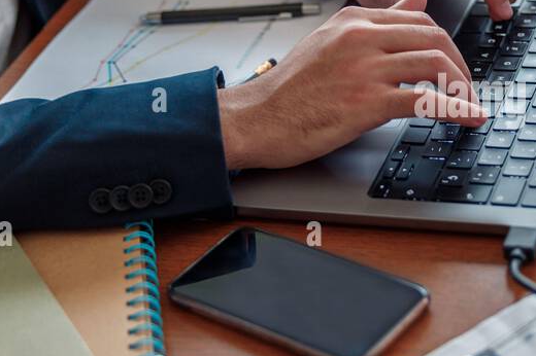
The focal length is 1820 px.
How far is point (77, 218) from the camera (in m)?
1.093
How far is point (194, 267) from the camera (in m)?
1.059
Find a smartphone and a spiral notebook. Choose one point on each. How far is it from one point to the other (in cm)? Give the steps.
Smartphone: pixel (300, 297), depth ≈ 102.4 cm
Spiral notebook: pixel (113, 343), depth ≈ 100.7 cm
Difference across the image ≈ 10.4 cm
Depth difference = 102.4 - 100.7 = 1.7 cm
Distance = √(difference across the image² + depth difference²) = √(10.4² + 1.7²) = 10.5 cm
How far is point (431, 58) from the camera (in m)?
1.110
